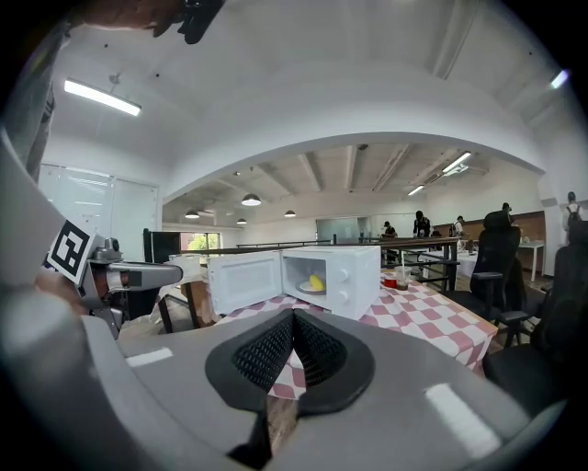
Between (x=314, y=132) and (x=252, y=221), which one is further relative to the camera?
(x=252, y=221)

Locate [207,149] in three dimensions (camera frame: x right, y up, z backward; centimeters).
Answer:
(-152.8, 153.4, -192.4)

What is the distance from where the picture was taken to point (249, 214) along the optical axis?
19.605 feet

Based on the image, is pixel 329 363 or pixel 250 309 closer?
pixel 329 363

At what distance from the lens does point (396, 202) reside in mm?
4826

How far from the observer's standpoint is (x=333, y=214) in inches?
214.25

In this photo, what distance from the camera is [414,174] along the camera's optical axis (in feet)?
12.29

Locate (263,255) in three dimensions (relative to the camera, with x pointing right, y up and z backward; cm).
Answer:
(-15.9, -8.3, -66.6)

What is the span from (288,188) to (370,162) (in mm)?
3079

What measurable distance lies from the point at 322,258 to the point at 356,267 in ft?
0.52

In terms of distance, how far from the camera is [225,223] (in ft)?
17.94

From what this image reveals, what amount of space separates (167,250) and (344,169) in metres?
5.13

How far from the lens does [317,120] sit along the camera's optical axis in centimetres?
136.0

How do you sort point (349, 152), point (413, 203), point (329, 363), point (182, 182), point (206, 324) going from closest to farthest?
point (329, 363) < point (206, 324) < point (182, 182) < point (349, 152) < point (413, 203)

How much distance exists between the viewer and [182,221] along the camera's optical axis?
14.963 feet

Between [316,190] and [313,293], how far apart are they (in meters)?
5.48

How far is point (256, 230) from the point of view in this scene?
5788mm

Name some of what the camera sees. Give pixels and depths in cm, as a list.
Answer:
- corn [316, 283]: 66.2 cm
